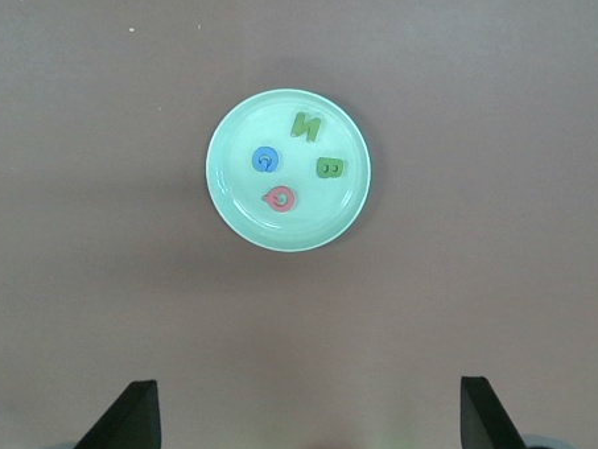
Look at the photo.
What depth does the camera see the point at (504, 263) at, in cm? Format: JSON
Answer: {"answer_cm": 64.5}
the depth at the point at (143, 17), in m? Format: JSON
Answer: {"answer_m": 0.613}
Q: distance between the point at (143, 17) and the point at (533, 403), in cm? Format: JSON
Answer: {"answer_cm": 71.6}
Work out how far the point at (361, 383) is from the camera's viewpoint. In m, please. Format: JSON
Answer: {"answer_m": 0.707}
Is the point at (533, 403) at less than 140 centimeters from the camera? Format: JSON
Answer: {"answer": true}
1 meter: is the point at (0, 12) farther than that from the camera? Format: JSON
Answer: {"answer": false}
